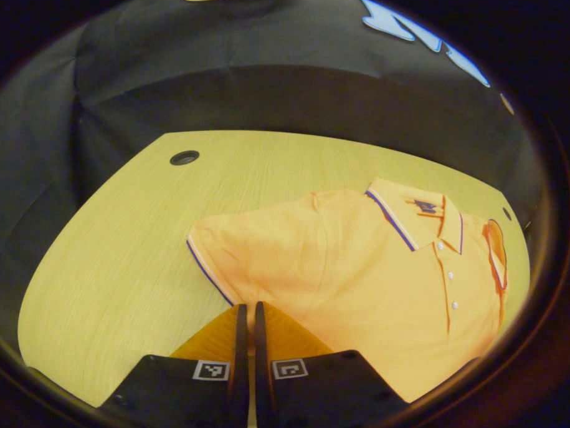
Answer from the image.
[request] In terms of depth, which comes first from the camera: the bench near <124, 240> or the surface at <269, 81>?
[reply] bench near <124, 240>
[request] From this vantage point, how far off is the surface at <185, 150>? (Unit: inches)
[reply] 13.9
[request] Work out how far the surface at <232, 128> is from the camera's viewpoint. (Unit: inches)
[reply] 17.0
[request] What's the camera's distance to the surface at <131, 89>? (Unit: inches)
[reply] 12.4
